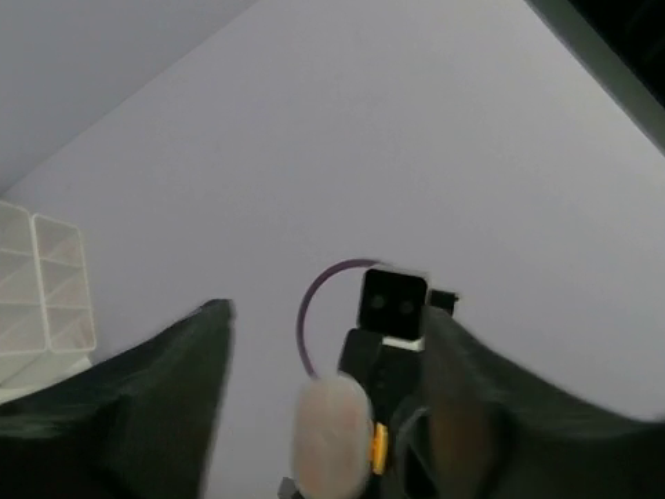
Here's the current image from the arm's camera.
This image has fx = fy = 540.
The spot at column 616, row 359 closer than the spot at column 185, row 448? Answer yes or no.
No.
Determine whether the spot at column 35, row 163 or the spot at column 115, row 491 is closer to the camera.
spot at column 115, row 491
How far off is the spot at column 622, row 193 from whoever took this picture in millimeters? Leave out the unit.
776
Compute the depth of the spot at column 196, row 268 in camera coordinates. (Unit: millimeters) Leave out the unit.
845
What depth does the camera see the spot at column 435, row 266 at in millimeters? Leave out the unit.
787
